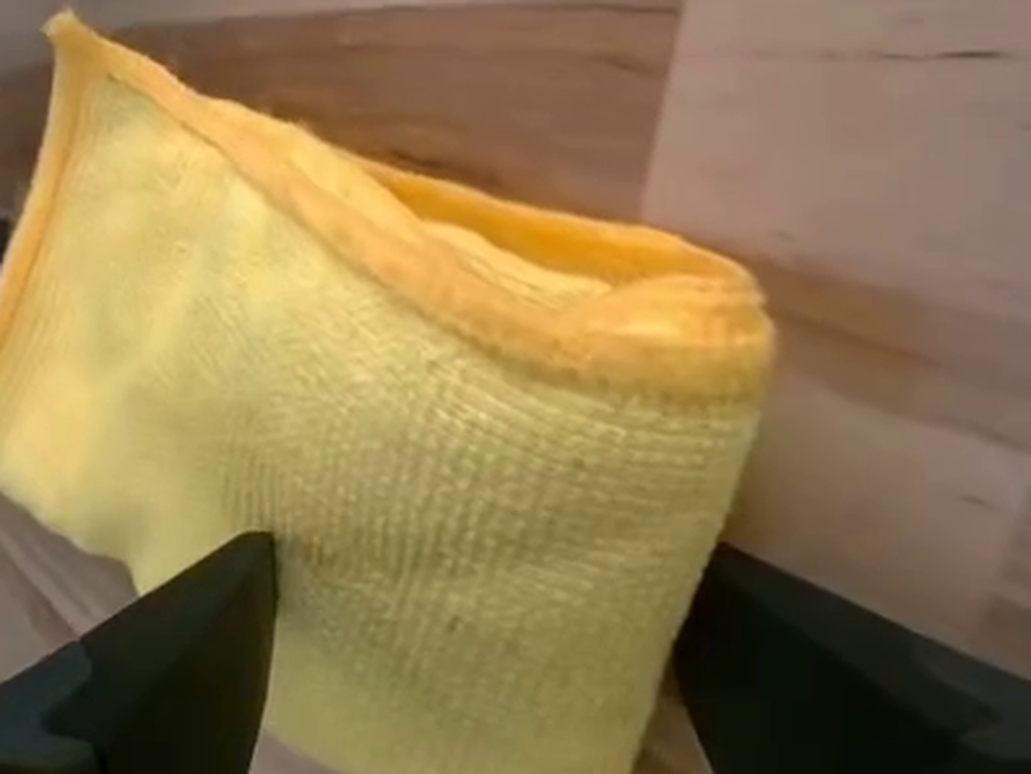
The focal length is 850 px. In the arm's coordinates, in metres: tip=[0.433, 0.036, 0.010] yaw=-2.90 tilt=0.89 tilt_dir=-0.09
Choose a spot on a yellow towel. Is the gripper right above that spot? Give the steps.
Yellow towel: pixel (397, 368)
Spot straight below the gripper: (477, 567)
Gap right in the picture: about 0.002 m
Gap up in the picture: about 0.026 m
Picture right, in the arm's axes = (cos(yaw), sin(yaw)) = (cos(-2.90), sin(-2.90)) = (-0.971, -0.239)
Picture up, in the arm's axes = (-sin(yaw), cos(yaw)) = (0.239, -0.971)
Move = gap right * picture right + gap up * picture up = 0.002 * (-0.971, -0.239) + 0.026 * (0.239, -0.971) = (0.004, -0.026) m
Goal = tip + move = (0.433, 0.036) + (0.004, -0.026) = (0.437, 0.010) m
Length of the move = sqrt(0.004^2 + (-0.026)^2) = 0.026 m
Lined up (within 0.02 m)? 0.026 >= 0.02, so no
